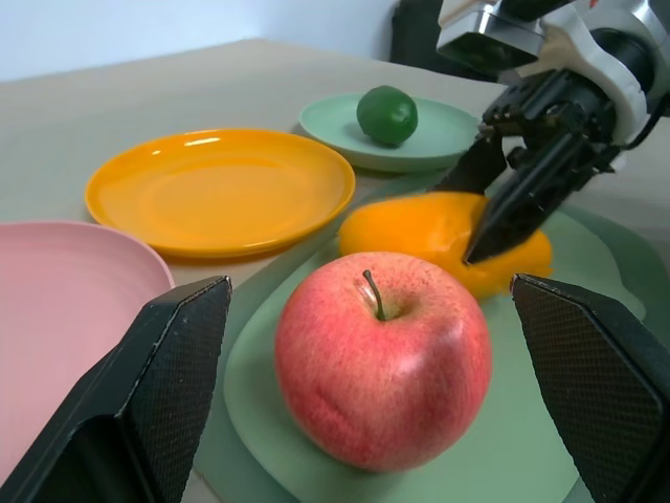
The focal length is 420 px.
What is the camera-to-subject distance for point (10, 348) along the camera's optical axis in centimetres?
19.4

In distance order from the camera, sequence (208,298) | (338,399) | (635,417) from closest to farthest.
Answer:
(635,417), (208,298), (338,399)

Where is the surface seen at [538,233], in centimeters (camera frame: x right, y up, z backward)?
(10.2, 1.0, -20.7)

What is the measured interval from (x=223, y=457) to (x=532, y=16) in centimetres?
22.9

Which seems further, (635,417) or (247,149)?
(247,149)

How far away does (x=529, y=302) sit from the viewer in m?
0.10

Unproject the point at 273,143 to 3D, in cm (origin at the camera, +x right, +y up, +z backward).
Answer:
(-5.7, 10.1, -37.8)

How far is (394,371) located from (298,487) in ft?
0.21

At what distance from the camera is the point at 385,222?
21.0cm

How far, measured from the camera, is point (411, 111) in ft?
1.22

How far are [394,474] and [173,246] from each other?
168 millimetres

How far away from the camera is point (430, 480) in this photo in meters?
0.15

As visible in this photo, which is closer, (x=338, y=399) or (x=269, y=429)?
(x=338, y=399)

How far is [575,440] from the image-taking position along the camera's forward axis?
7.6cm

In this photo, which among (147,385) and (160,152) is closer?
(147,385)

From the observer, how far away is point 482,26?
186 millimetres

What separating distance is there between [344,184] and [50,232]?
194 mm

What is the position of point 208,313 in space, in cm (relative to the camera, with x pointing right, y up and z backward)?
(-2.7, -1.3, -8.9)

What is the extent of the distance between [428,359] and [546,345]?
3.7cm

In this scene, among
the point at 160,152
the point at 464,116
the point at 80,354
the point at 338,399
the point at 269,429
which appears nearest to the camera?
the point at 338,399

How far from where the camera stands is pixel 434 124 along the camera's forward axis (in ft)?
1.45

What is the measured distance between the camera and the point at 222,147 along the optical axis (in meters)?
0.38

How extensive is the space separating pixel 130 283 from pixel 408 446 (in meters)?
0.17
